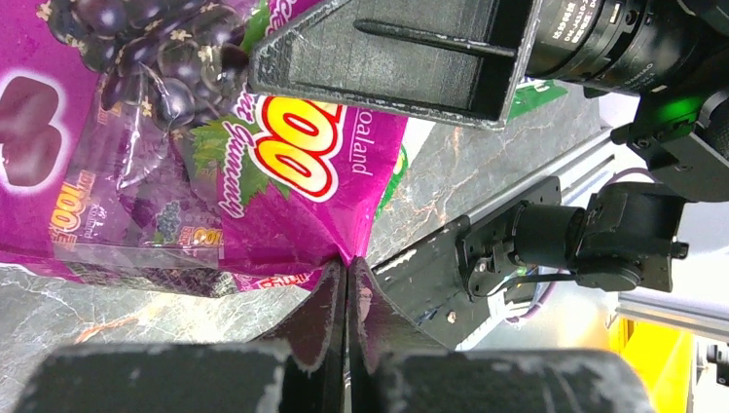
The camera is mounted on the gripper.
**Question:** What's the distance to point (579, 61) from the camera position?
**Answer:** 0.180 meters

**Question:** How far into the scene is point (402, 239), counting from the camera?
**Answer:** 0.337 meters

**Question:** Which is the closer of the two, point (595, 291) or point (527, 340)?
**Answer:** Point (527, 340)

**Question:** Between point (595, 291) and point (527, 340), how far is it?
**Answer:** 0.208 meters

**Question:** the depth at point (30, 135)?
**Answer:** 0.148 meters

